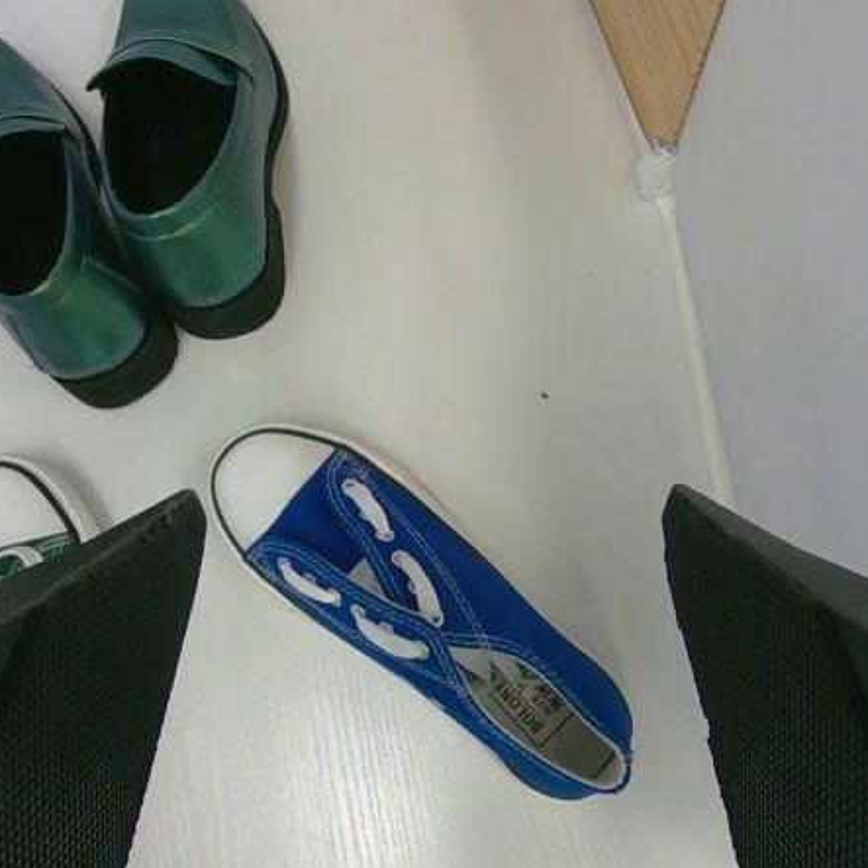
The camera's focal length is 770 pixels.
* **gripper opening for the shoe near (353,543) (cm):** 7.0
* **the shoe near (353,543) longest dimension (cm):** 24.2
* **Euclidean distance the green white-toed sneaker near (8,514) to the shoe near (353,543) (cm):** 18.2
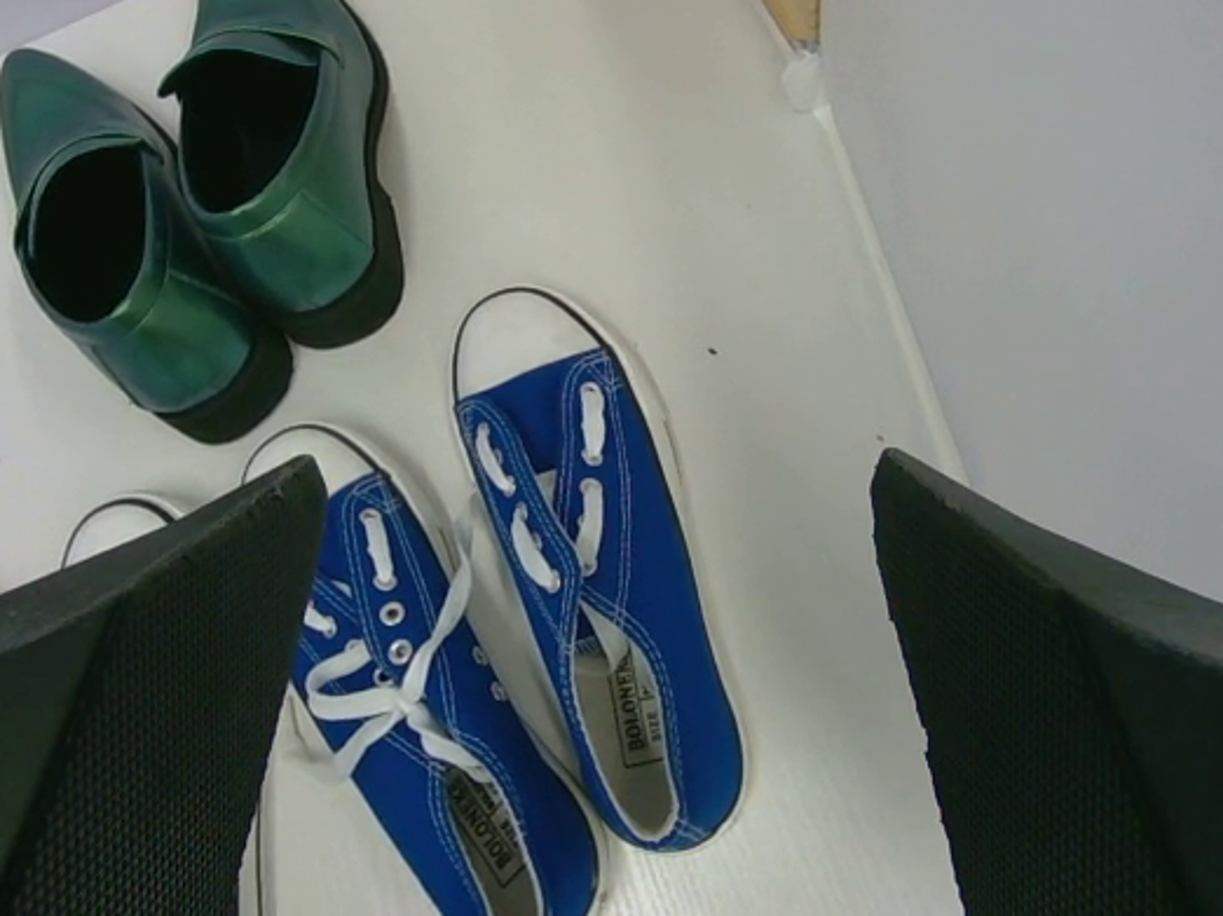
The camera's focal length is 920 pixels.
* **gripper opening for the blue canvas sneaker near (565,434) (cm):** 7.2
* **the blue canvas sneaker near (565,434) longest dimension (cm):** 24.3
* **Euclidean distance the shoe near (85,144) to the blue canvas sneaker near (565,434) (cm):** 28.5
